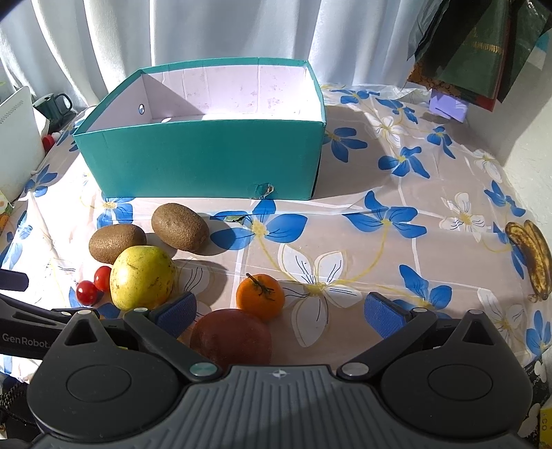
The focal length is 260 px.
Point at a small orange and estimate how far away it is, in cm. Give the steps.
Position in the image: (260, 295)
Endpoints: (239, 284), (282, 307)
Apparent size = sqrt((282 - 239)^2 + (307 - 284)^2) = 49 px
Physical size ≈ 4.1 cm
Depth = focal length * physical size / apparent size = 260 * 4.1 / 49 = 21.8 cm
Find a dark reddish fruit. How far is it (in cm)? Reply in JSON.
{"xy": [231, 337], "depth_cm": 16.0}
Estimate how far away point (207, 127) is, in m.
0.220
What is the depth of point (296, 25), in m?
0.405
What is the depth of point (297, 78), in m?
0.362
